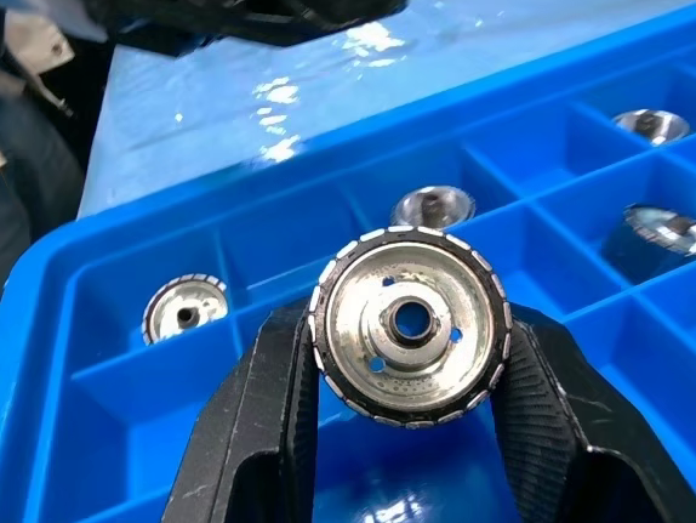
Can you tell how far the surface at <537, 95> is from the camera? Report lengths in mm. Number only.
186
Does the surface at <563, 404> or the surface at <358, 72> sit farther from the camera?
surface at <358, 72>
the depth at the surface at <525, 232>? Report lengths in mm. Number only.
166
Compare the depth of the surface at <186, 33> and the surface at <592, 299>. Which is farther?
surface at <592, 299>
So how far away from us is the surface at <421, 386> in this picture? Report lengths in mm. Number only.
80
